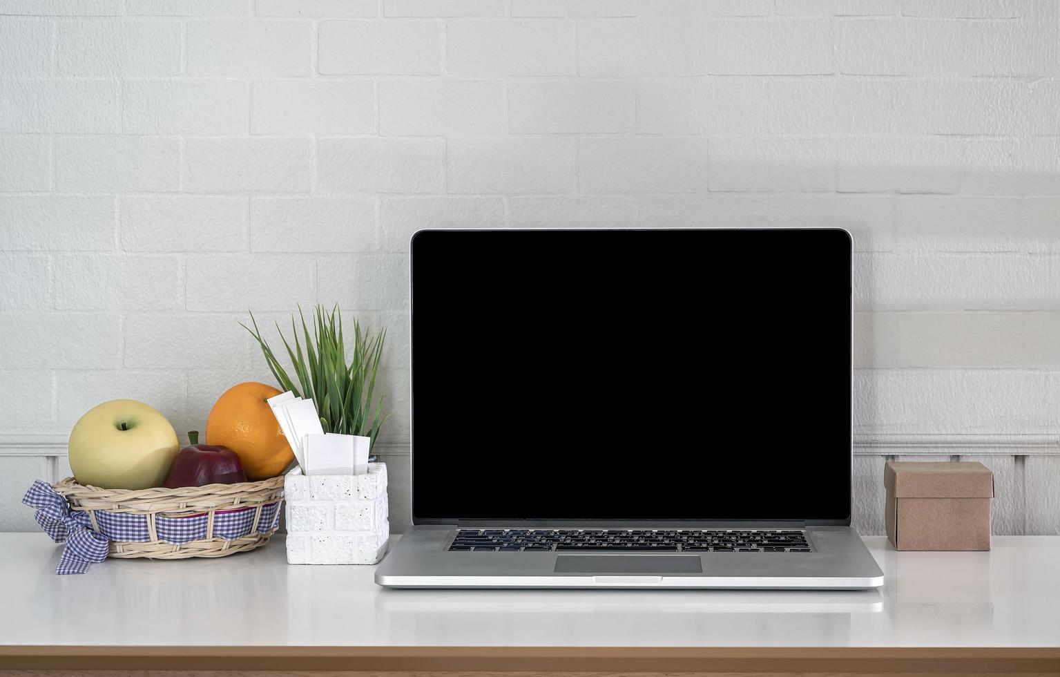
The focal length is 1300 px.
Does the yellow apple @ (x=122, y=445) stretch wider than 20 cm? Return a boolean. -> False
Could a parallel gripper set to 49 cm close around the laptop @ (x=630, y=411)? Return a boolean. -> True
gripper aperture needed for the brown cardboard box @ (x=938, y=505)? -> Roughly 8.1 cm
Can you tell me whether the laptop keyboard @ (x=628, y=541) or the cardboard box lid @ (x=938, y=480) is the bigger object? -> The laptop keyboard
